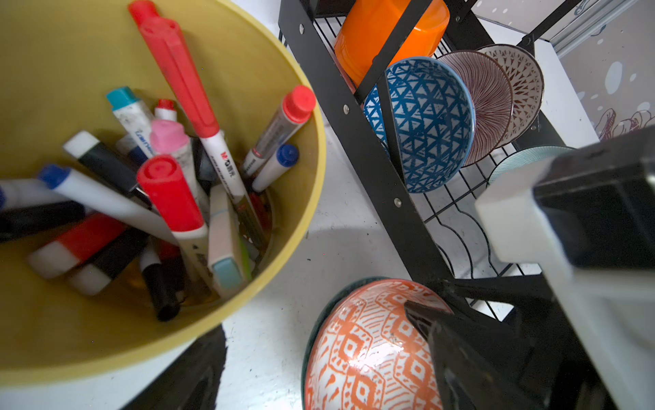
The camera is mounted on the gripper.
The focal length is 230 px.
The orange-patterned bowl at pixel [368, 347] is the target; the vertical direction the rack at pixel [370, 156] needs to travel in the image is down.
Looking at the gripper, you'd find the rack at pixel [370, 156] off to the right in this shot.
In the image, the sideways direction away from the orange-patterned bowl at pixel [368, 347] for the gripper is left.
